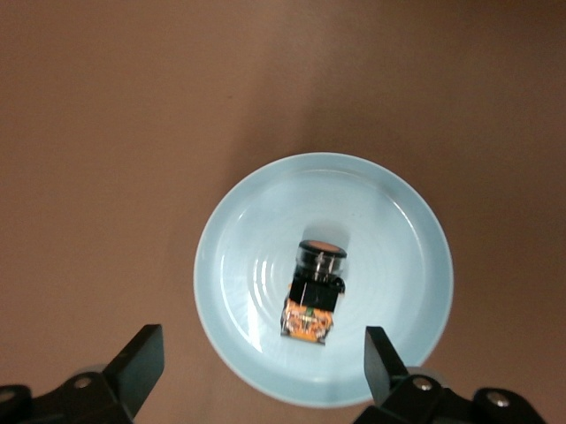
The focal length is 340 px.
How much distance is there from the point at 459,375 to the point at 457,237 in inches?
4.27

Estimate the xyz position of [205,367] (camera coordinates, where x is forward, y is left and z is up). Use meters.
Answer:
(0.274, 0.064, -0.122)

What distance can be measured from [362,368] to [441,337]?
0.066 m

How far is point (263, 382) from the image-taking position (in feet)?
0.836

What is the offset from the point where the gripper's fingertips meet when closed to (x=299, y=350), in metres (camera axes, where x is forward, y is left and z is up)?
(0.098, -0.021, -0.041)

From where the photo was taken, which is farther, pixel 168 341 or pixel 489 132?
pixel 168 341

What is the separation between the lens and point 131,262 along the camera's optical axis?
10.72 inches

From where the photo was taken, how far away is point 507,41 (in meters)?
0.250

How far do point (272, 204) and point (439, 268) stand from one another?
131 mm

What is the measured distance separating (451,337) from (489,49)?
219mm

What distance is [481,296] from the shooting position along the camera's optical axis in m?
0.260

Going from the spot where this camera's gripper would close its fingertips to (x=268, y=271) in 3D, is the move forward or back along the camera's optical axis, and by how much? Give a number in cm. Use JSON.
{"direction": "forward", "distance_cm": 9.8}

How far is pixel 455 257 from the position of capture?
0.853 feet

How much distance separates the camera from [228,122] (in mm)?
263

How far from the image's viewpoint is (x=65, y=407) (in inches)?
3.70

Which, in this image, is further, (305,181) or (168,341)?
(168,341)

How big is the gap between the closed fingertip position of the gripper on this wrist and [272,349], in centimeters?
10.7

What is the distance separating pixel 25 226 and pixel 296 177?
223mm

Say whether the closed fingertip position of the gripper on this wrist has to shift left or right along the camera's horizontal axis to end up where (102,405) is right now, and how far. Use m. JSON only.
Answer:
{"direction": "left", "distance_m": 0.038}

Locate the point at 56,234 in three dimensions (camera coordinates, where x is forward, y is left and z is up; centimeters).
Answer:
(27.4, 18.5, -1.5)

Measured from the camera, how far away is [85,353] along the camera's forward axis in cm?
27.8

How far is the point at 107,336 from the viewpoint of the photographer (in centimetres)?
27.6

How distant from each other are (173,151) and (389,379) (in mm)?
221

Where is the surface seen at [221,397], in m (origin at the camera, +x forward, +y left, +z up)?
(0.275, 0.052, -0.146)
